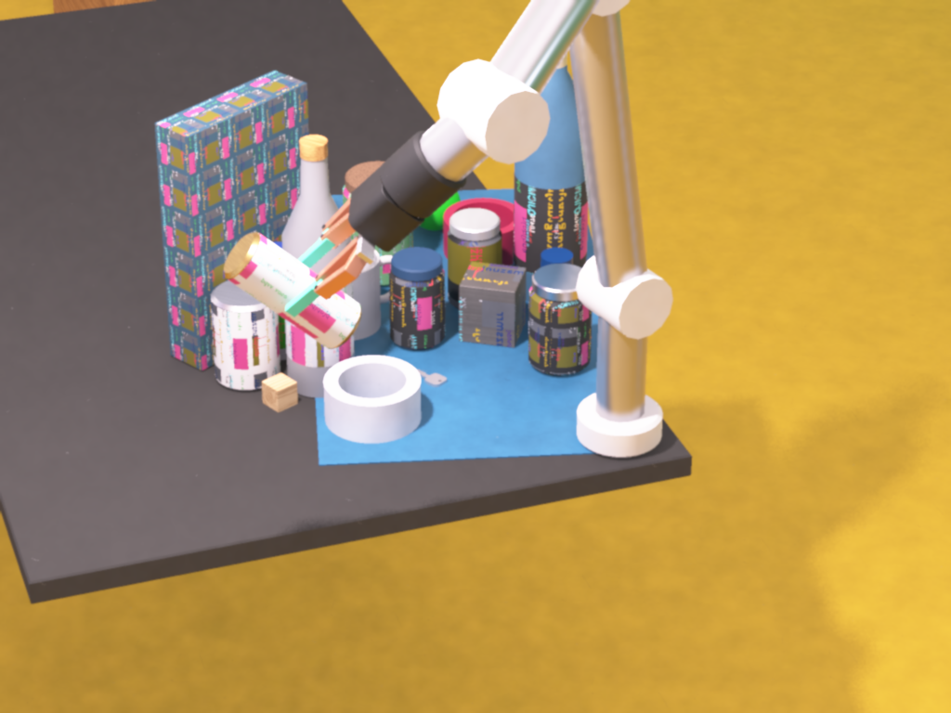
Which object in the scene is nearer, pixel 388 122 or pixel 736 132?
pixel 388 122

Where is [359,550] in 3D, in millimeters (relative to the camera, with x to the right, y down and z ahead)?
(-175, 293, 3819)

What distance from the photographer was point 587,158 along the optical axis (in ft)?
8.390

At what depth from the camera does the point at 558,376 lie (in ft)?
9.434

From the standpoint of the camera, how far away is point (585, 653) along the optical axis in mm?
3604

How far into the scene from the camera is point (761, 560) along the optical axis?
3800mm

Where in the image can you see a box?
(492,304)

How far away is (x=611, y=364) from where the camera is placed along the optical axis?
8.831 ft

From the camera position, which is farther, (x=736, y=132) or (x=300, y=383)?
(x=736, y=132)

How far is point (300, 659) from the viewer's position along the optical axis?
3589 millimetres

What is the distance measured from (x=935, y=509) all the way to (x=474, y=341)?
4.071ft

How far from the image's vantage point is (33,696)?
11.532 feet

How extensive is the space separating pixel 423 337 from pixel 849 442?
1356mm

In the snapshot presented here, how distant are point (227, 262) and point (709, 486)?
170.0 cm

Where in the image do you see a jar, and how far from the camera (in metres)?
[558,322], 2.833 metres

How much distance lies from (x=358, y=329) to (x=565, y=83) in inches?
14.62

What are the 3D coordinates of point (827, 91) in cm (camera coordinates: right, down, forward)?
(72.8, -54.9, 523.0)

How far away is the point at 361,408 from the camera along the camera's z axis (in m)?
2.732

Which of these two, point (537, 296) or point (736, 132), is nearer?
point (537, 296)
